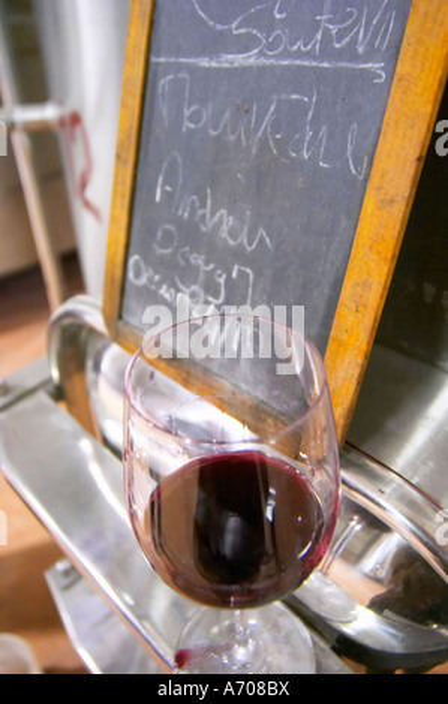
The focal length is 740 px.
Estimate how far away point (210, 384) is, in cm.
33.8
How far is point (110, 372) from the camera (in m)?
0.397
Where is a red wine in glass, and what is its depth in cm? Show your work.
Position in the image: (234, 529)
Endpoints: (137, 532), (331, 528)
Apparent span = sqrt((331 - 137)^2 + (532 - 528)^2) = 194 px
Real span: about 6.8 cm
Depth = focal length * real span / apparent span = 740 * 6.8 / 194 = 25.9 cm
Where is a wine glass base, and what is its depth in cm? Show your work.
Position in the image: (244, 643)
Endpoints: (179, 643), (312, 643)
Apparent span = 312 - 179 = 133 px
Real span: about 5.7 cm
Depth = focal length * real span / apparent span = 740 * 5.7 / 133 = 31.7 cm
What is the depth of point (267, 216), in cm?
32.1
